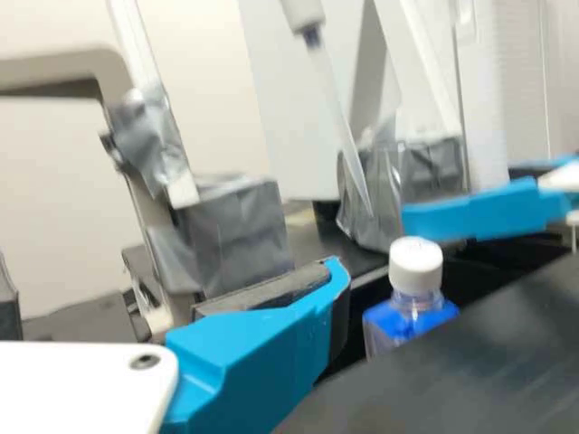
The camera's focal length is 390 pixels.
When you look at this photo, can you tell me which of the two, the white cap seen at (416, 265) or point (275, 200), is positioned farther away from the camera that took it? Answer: point (275, 200)
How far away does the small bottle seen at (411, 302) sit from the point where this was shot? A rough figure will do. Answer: approx. 306 millimeters
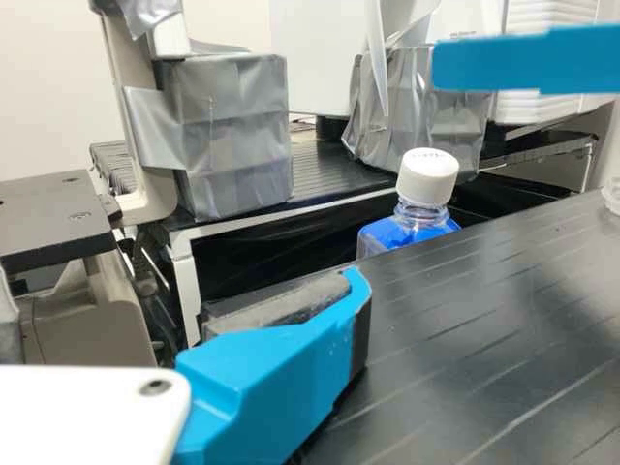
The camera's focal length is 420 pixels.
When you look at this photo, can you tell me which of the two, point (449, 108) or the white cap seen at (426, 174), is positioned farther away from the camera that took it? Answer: point (449, 108)
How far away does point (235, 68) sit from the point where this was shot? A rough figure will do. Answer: approx. 290 millimeters
